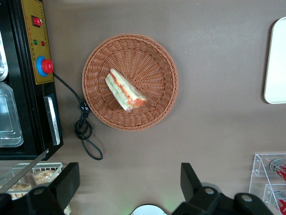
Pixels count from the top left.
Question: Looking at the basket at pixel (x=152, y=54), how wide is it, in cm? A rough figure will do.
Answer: Approx. 29cm.

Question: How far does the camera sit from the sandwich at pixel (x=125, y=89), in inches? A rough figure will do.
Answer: Approx. 19in.

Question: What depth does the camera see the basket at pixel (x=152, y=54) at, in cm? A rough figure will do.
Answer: Approx. 53cm.

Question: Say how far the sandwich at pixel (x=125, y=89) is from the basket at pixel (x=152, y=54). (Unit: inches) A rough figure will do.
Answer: Approx. 6in.

